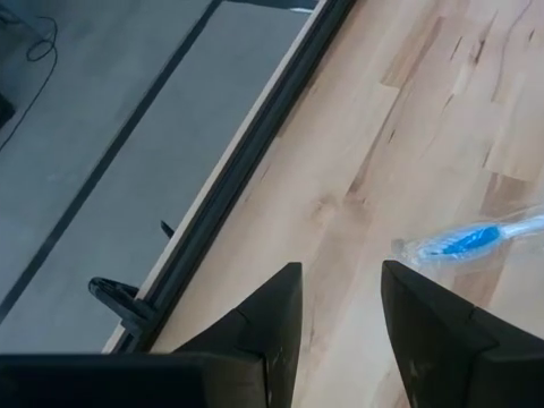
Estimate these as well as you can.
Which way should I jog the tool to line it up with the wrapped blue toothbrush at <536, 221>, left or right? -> right
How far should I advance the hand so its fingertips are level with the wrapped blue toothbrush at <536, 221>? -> 1.6 inches
